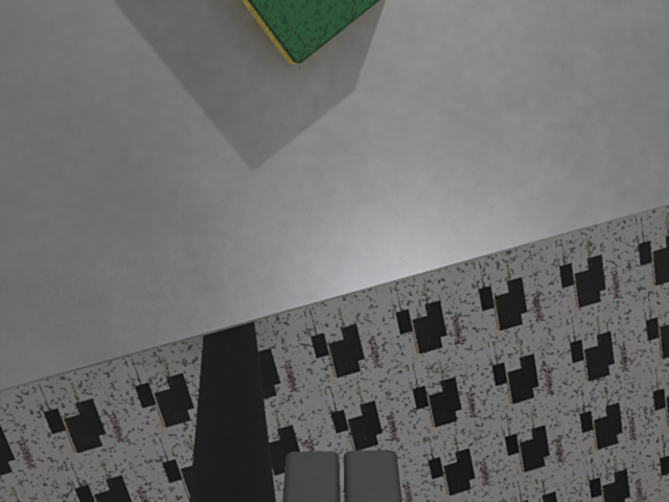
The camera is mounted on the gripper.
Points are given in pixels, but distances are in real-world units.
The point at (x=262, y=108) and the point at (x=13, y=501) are 1.136 m apart.
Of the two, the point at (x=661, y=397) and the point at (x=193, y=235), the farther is the point at (x=661, y=397).
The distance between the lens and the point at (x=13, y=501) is 1.186 m.
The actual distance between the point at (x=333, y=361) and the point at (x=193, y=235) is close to 0.896 m.
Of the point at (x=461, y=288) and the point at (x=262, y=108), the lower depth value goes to the point at (x=262, y=108).
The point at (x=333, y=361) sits 1.215 m from the camera.
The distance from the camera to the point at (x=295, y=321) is 1.183 m.
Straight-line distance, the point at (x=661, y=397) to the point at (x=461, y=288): 0.513 m.
